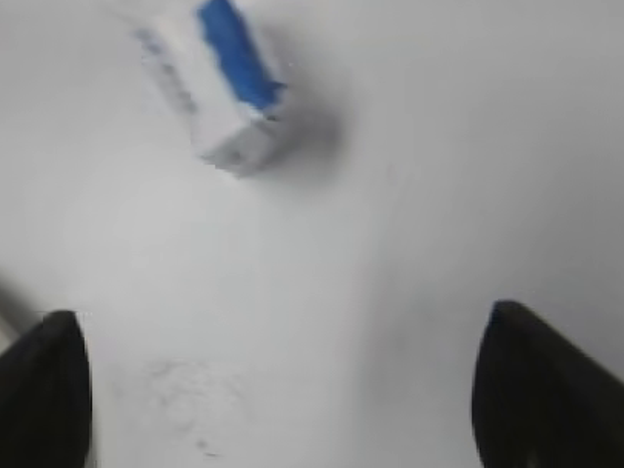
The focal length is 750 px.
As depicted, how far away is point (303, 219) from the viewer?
341 millimetres

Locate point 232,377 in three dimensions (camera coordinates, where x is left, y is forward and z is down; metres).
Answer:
(0.036, 0.347, 0.066)

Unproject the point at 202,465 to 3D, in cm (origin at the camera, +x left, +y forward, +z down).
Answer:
(5.1, 34.9, 10.6)

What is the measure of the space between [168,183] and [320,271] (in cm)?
8.0

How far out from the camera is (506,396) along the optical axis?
0.109 m

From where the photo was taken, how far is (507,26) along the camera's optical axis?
330mm

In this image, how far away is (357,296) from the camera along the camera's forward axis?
34.1 cm

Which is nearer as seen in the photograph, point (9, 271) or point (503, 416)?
point (503, 416)

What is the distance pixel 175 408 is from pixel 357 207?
4.91 inches

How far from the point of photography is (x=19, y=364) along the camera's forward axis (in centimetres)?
9.7

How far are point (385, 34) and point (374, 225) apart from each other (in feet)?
0.279

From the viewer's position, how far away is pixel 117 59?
34.2 centimetres

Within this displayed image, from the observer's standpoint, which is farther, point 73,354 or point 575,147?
point 575,147

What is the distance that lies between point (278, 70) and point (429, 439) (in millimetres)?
178

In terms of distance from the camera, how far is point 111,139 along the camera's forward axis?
0.344 meters

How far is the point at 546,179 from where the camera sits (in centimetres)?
33.3

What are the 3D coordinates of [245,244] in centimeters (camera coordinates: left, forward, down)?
(3.1, 34.3, 0.5)

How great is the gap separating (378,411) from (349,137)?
124 mm

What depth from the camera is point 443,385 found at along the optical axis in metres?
0.341

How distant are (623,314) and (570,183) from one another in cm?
6.1

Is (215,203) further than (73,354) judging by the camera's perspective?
Yes
